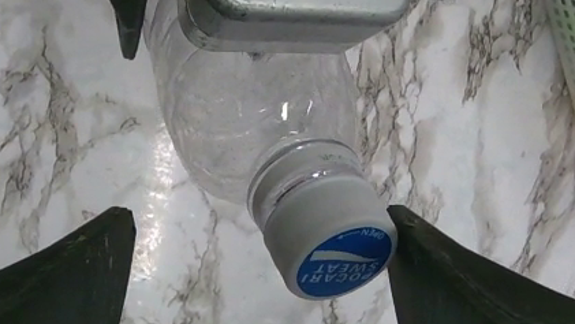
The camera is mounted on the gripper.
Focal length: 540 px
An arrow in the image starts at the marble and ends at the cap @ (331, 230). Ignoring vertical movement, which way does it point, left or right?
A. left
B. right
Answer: B. right
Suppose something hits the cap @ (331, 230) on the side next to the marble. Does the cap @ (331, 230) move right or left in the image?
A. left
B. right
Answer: B. right
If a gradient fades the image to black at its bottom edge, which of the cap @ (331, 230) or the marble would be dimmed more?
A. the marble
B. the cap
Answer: B. the cap
